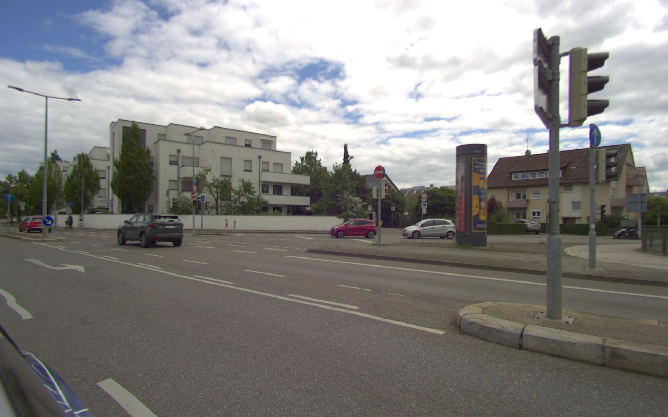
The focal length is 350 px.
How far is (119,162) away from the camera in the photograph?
39843mm

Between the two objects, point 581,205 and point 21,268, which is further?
point 581,205

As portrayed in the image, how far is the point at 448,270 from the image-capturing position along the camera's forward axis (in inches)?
400

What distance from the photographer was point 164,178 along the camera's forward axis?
4018 cm

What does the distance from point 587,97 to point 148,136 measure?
150 feet

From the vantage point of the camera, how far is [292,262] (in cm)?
1134

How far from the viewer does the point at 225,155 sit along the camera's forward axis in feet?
138

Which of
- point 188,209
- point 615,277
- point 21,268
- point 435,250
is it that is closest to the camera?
point 615,277

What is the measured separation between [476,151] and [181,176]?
34446 millimetres

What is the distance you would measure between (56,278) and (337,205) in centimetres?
3040

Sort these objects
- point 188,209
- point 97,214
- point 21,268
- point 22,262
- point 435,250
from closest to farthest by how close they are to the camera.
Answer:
point 21,268
point 22,262
point 435,250
point 188,209
point 97,214

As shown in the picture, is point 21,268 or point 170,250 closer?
point 21,268

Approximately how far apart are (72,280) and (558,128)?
9665 mm

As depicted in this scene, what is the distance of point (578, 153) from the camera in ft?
155

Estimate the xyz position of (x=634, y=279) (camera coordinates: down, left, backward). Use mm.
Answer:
(1643, -7184, -8146)

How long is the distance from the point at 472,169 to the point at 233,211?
2937 cm

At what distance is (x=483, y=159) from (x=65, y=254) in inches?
712

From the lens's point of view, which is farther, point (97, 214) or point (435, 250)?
point (97, 214)

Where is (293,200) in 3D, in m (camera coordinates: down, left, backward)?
(-0.86, 4.75, -47.10)

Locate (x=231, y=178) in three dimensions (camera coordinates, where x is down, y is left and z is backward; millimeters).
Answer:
(-3048, 10563, -37629)

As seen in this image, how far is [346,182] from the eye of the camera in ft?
134

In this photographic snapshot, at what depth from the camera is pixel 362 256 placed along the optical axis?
13095mm

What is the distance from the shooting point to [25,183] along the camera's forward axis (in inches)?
2390
